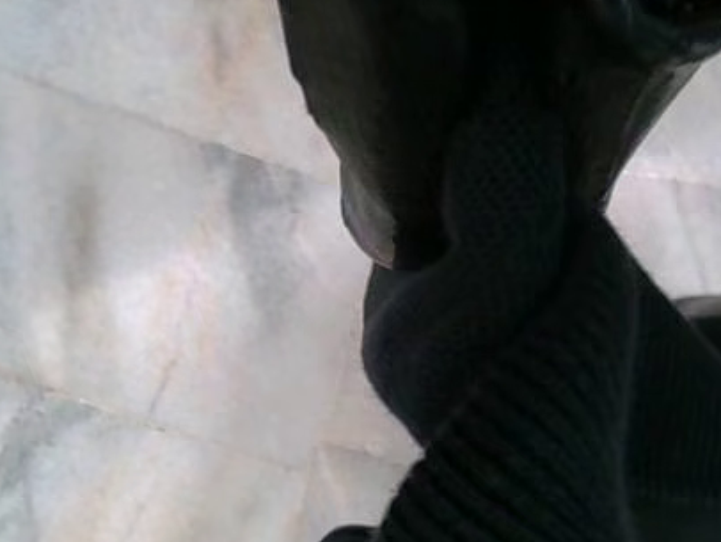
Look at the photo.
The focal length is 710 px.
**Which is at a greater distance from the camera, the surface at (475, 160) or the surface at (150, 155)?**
surface at (150, 155)

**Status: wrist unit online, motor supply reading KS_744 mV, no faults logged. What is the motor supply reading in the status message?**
The motor supply reads KS_744 mV.

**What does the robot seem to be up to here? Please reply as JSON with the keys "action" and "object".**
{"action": "gripping or picking up", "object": "dark ribbed knit fabric"}

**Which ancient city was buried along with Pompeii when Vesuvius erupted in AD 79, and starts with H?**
Herculaneum

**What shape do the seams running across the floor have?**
Thin, straight lines

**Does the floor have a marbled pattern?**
Yes, it does

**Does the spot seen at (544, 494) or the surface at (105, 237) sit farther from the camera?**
surface at (105, 237)

